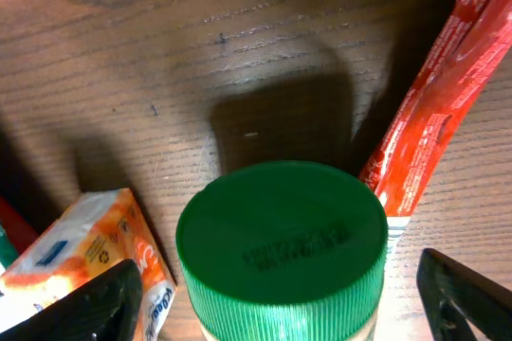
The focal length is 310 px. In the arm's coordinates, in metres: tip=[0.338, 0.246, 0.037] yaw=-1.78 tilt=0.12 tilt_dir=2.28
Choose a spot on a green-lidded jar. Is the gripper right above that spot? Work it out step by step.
Green-lidded jar: pixel (282, 231)
Where the gripper would land: (280, 193)
Error right in the picture ≈ 0.003 m
Error up in the picture ≈ 0.017 m (measured parallel to the ground, though from here the point appears below the landing spot)
Picture right, in the arm's axes = (cos(yaw), sin(yaw)) = (cos(-1.78), sin(-1.78)) = (-0.208, -0.978)
Picture up, in the arm's axes = (-sin(yaw), cos(yaw)) = (0.978, -0.208)
Move = error right × picture right + error up × picture up = 0.003 × (-0.208, -0.978) + 0.017 × (0.978, -0.208) = (0.016, -0.006) m
Target = tip + move = (0.338, 0.246) + (0.016, -0.006) = (0.354, 0.240) m
Length of the move = √(0.016² + (-0.006)²) = 0.017 m
Lined up (within 0.02 m)? 0.017 < 0.02, so yes
